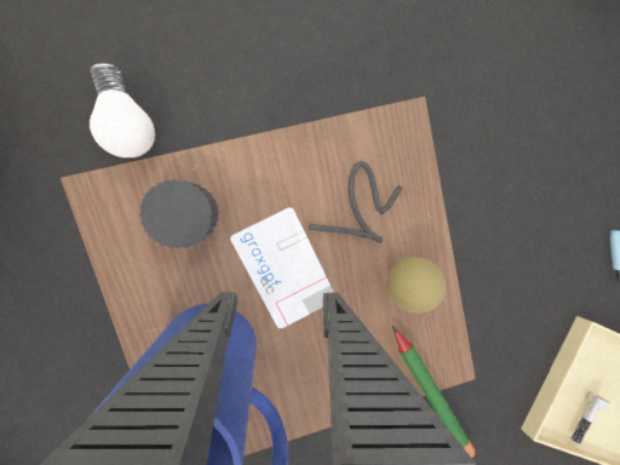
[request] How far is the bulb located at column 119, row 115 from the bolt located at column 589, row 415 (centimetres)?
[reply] 46.2 cm.
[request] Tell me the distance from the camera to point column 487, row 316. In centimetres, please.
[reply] 25.7 cm.
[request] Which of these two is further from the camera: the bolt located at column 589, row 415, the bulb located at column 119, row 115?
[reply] The bolt.
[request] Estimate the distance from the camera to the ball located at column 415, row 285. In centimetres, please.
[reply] 20.1 cm.
